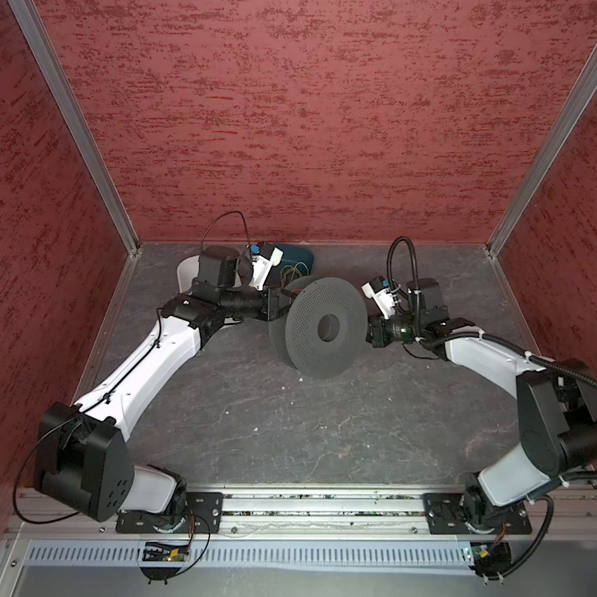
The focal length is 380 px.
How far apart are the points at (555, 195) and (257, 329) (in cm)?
86.2
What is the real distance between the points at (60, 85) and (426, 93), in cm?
83.8
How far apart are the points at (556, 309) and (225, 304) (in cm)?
86.0
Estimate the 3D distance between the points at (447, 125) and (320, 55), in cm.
36.4
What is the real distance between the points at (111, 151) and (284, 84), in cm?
50.5
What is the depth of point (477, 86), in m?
0.874
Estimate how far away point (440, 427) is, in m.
0.879
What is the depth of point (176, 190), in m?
1.112
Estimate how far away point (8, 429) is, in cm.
74.2
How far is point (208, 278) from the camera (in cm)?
62.5
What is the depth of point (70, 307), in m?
0.948
